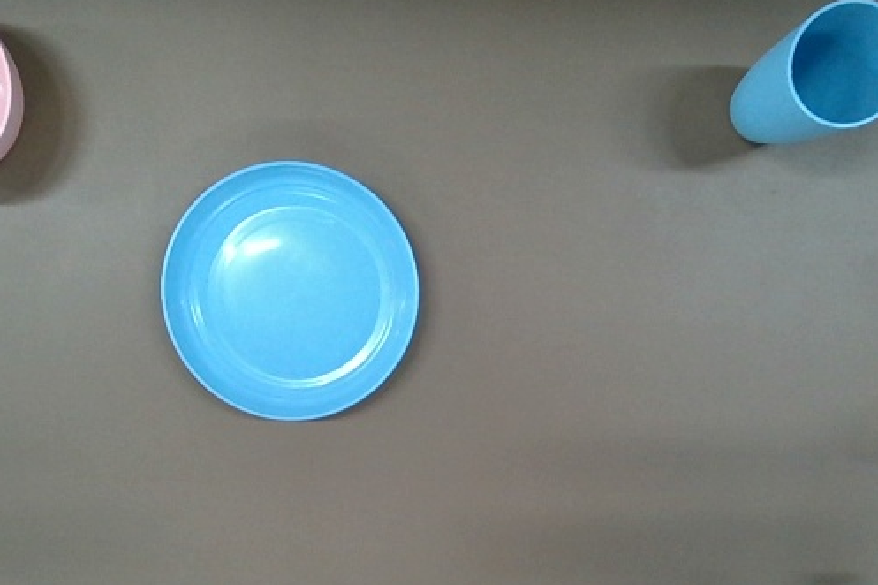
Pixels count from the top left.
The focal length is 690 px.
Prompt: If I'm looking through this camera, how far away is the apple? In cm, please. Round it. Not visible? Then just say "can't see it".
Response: can't see it

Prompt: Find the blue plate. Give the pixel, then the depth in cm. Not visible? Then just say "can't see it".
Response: (292, 290), 54 cm

